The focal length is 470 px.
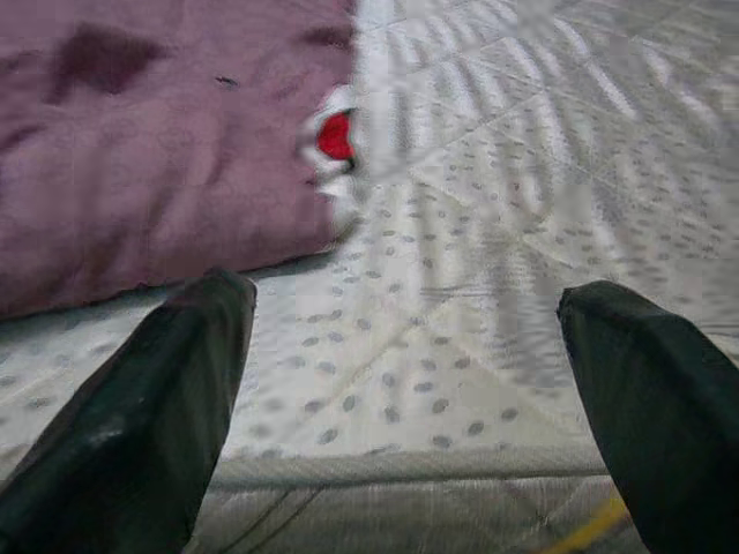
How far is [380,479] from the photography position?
0.190 meters

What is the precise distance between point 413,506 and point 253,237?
0.144 meters

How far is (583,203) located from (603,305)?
0.874 ft

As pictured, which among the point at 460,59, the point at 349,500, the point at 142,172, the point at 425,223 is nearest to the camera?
the point at 349,500

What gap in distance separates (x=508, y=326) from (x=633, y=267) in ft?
0.327

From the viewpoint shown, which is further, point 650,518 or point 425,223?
point 425,223

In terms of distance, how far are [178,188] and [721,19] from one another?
72.6 cm

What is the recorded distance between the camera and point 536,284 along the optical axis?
0.268 m

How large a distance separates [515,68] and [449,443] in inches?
15.49

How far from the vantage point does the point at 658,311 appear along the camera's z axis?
0.077 meters

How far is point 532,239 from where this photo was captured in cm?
29.5

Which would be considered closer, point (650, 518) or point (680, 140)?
point (650, 518)

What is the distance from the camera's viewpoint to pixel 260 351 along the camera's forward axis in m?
0.223

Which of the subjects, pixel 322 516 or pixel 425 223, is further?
pixel 425 223

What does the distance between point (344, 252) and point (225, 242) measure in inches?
2.73

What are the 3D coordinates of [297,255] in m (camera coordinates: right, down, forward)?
(-0.040, -0.010, 0.255)

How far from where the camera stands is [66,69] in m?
0.253

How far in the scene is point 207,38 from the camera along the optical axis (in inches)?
15.17

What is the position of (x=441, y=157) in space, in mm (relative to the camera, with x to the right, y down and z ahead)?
(52, -86, 349)

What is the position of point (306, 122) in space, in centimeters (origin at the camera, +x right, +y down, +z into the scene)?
(-4.1, -9.6, 29.9)

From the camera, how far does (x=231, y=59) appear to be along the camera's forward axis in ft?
1.194

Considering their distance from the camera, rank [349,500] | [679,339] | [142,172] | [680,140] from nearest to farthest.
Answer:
[679,339] → [349,500] → [142,172] → [680,140]

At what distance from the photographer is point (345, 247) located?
27.5 cm
